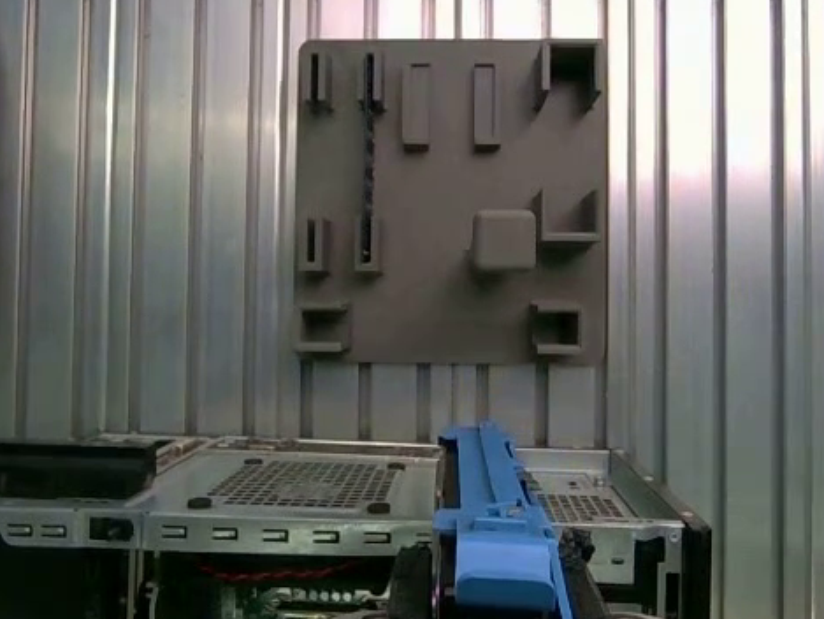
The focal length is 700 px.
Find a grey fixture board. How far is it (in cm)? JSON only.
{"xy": [452, 217], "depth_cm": 45.9}
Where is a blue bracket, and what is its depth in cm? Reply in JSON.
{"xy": [506, 546], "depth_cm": 12.9}
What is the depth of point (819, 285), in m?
0.464
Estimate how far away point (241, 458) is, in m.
0.406
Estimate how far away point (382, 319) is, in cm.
46.0
